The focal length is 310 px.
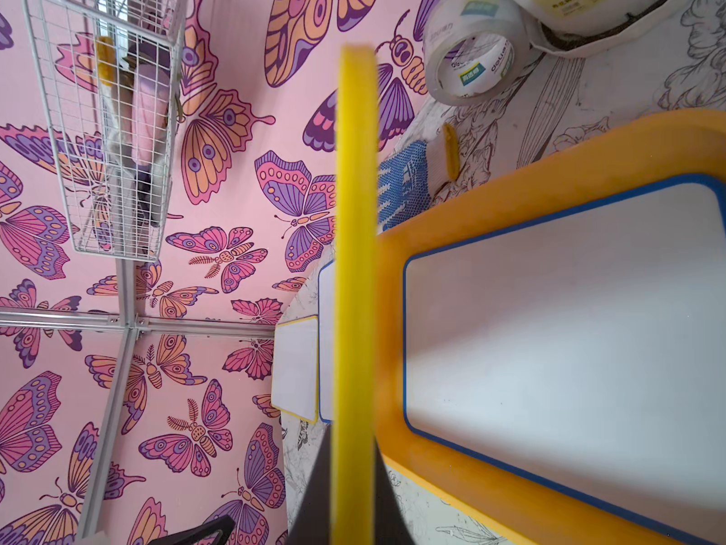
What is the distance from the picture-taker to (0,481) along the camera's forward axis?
559 millimetres

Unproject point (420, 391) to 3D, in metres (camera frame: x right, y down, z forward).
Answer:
(0.074, 0.144, 0.405)

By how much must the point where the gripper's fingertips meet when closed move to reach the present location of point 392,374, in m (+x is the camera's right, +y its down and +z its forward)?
(0.044, 0.082, 0.332)

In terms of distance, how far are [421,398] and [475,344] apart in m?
0.106

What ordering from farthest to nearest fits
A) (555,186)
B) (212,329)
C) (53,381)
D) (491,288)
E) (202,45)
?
(212,329) → (53,381) → (202,45) → (491,288) → (555,186)

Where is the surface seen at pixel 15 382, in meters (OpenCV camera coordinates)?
(-0.767, 0.226, 0.635)

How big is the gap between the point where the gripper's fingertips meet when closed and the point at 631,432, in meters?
0.245

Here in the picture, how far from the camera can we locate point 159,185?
13.16 inches

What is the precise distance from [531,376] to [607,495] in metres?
0.088

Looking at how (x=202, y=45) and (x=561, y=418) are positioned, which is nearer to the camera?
(x=561, y=418)

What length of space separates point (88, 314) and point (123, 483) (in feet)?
1.267

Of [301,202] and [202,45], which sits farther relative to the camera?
[301,202]

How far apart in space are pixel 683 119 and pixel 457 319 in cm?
24.4

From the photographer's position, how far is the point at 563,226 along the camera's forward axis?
0.286 m

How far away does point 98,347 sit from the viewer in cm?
74.3

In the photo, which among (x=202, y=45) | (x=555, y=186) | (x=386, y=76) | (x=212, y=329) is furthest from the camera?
(x=212, y=329)

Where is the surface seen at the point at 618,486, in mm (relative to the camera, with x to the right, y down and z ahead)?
(184, 144, 234)

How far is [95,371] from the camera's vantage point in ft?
2.352

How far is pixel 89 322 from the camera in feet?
2.422

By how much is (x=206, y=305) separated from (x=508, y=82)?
2.699 feet

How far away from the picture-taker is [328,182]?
0.578m

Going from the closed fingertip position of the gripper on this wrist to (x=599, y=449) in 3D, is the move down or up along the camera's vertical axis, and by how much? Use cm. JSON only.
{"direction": "down", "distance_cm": 7.7}

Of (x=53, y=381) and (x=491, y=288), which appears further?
(x=53, y=381)

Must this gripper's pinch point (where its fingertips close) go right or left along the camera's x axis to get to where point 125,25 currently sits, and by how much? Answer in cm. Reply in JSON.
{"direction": "left", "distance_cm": 15.8}

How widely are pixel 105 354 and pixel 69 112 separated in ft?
1.921

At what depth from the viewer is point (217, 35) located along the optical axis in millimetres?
367

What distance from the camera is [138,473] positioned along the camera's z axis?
0.667m
